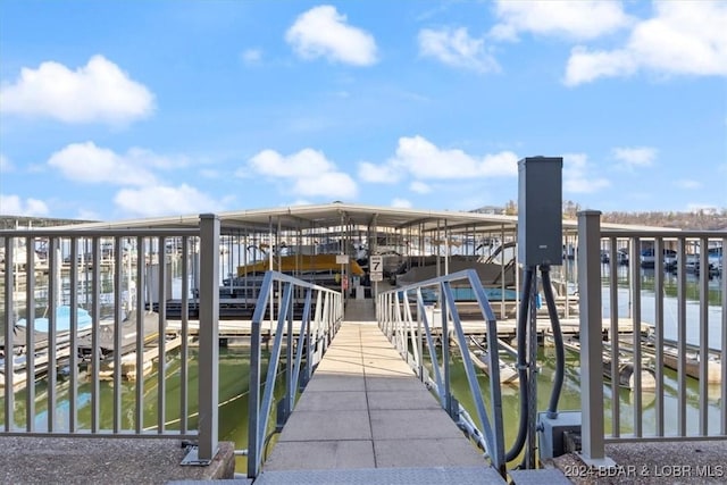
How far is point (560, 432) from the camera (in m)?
2.301
